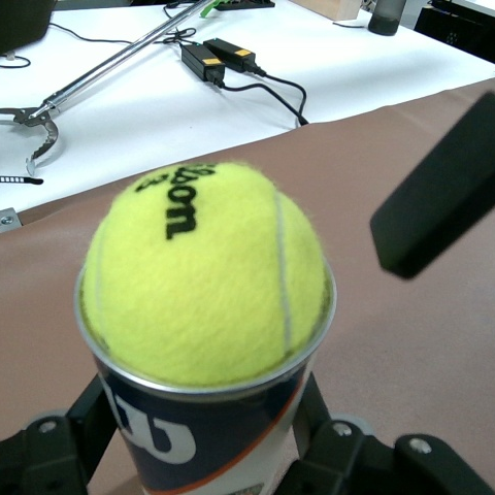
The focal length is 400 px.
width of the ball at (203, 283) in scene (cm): 5.8
